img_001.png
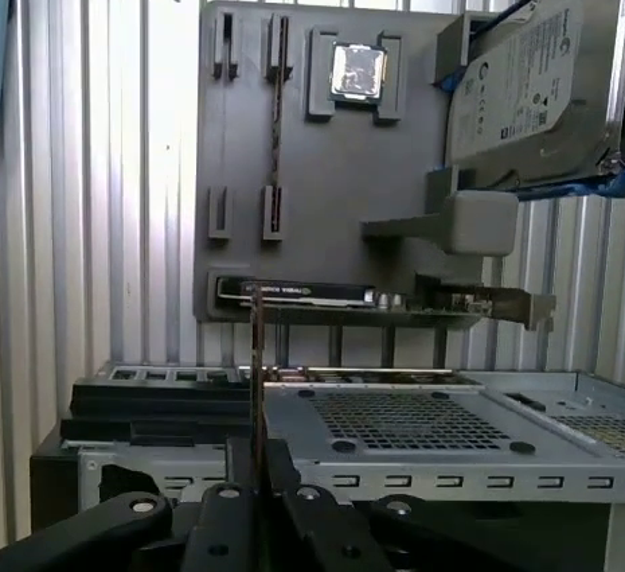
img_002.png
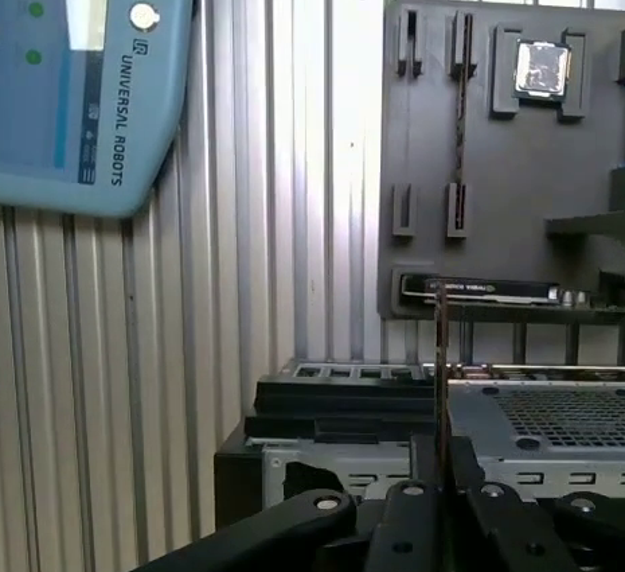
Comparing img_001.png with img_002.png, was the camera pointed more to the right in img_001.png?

yes

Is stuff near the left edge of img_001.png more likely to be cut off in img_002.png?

no

